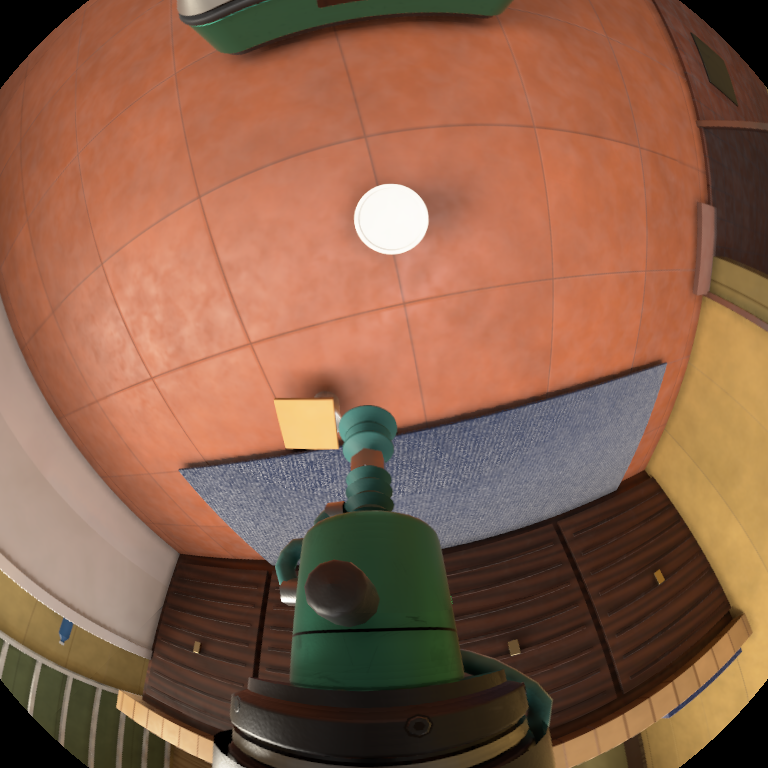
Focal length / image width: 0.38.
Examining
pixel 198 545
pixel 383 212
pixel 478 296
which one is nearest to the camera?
pixel 383 212

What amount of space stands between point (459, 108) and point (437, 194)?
0.558 ft

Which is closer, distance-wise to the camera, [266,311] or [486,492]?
[266,311]

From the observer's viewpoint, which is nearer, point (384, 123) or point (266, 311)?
point (384, 123)

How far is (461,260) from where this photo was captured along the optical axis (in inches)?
18.10

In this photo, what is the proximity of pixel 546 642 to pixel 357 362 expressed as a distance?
95.6 centimetres

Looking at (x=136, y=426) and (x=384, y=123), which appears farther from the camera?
(x=136, y=426)

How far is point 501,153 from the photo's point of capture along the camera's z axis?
0.356 meters

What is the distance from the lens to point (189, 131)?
0.289 metres

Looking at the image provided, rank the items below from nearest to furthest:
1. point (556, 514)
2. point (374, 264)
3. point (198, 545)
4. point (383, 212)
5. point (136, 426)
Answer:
1. point (383, 212)
2. point (374, 264)
3. point (136, 426)
4. point (556, 514)
5. point (198, 545)

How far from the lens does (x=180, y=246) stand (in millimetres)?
403

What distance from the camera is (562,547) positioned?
769 millimetres

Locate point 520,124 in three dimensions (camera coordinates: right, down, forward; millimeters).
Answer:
(236, -448, 322)

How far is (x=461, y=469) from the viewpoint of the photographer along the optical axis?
692mm

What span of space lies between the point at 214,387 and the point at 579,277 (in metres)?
0.804

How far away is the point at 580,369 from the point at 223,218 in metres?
0.811

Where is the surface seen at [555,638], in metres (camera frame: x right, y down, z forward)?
(0.505, 0.749, 0.517)

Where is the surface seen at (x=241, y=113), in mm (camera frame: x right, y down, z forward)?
(-236, -448, 292)

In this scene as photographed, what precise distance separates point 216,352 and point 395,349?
360 millimetres

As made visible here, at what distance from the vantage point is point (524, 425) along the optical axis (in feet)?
2.066

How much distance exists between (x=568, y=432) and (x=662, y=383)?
1.418ft

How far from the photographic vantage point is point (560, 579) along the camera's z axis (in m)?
0.678

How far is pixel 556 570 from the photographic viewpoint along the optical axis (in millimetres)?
709
